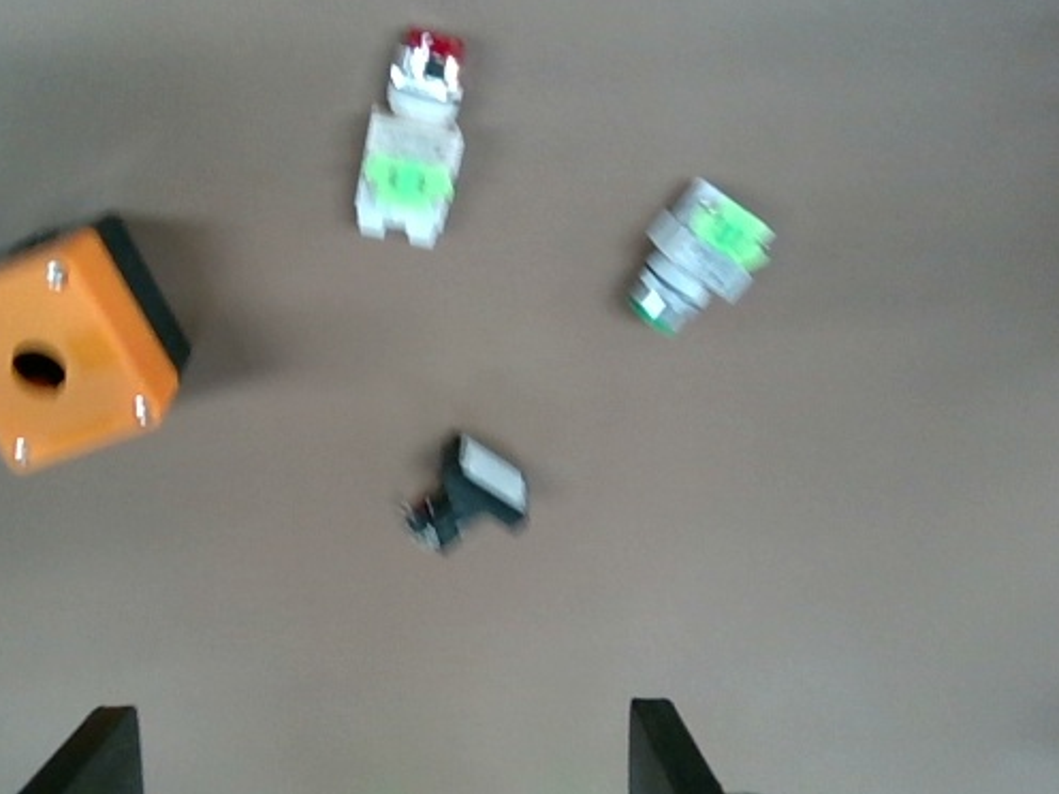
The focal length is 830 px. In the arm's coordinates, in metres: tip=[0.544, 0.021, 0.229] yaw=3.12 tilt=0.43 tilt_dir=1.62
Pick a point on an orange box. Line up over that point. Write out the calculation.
Orange box: pixel (58, 344)
Going straight down, the gripper lands at: (399, 270)
Offset right in the picture ≈ -0.135 m
Offset up in the picture ≈ -0.002 m
Picture right, in the arm's axes = (cos(yaw), sin(yaw)) = (cos(3.12), sin(3.12)) = (-1.000, 0.022)
Picture up, in the arm's axes = (-sin(yaw), cos(yaw)) = (-0.022, -1.000)
Move = offset right * picture right + offset up * picture up = -0.135 * (-1.000, 0.022) + (-0.002) * (-0.022, -1.000) = (0.135, -0.001) m
Goal = tip + move = (0.544, 0.021) + (0.135, -0.001) = (0.679, 0.020) m
Distance to move = sqrt(0.135^2 + (-0.001)^2) = 0.135 m
Already lined up (within 0.02 m)? 0.135 >= 0.02, so no
